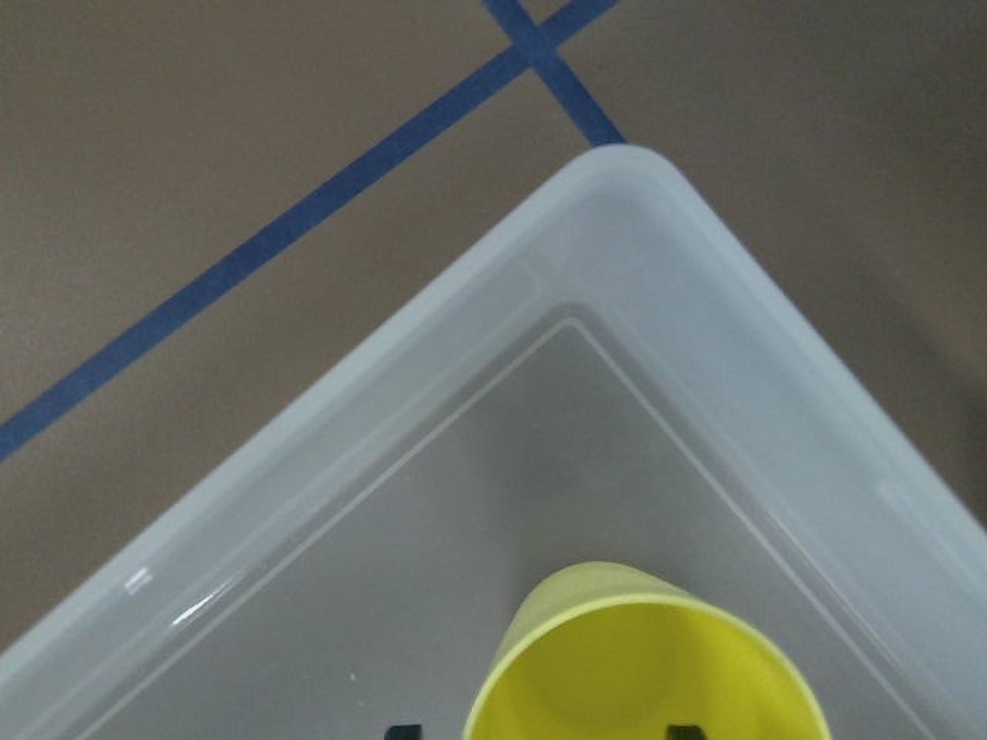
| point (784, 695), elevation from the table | 5 cm. |
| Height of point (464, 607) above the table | 0 cm. |
